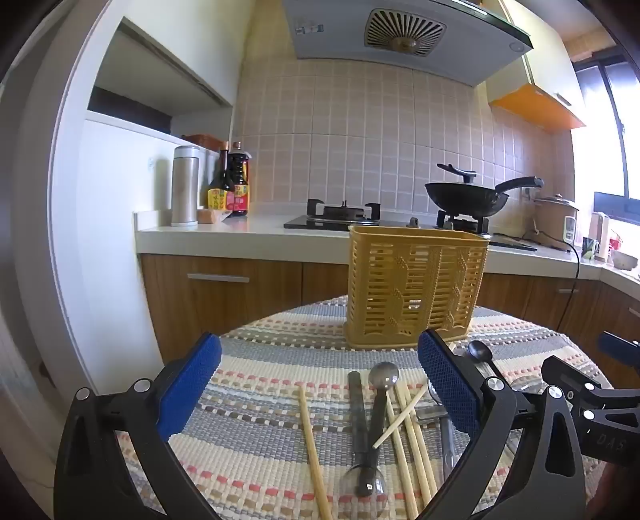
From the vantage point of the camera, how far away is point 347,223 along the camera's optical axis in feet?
2.129

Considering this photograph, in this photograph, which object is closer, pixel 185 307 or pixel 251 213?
pixel 185 307

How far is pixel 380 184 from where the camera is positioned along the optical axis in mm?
982

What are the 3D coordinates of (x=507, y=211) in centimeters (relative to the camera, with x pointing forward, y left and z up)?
(97.0, -96.2, 27.8)

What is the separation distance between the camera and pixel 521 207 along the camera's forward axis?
955 mm

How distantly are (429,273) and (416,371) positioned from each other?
0.116 m

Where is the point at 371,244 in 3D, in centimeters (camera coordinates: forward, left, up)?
(26.0, -5.5, 2.3)

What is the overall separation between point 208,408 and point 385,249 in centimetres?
24.6

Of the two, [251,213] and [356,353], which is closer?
[356,353]

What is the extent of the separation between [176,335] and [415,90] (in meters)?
1.308

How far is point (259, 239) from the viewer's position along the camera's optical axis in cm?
44.4

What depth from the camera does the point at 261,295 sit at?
487 millimetres

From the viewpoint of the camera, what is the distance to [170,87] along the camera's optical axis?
585 millimetres

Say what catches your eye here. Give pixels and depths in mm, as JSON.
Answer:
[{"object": "striped woven table mat", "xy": [256, 360], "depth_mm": 271}]

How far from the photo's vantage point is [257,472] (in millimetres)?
131

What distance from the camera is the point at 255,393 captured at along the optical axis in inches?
8.55

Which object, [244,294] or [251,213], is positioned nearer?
[244,294]

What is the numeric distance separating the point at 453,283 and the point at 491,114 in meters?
1.210
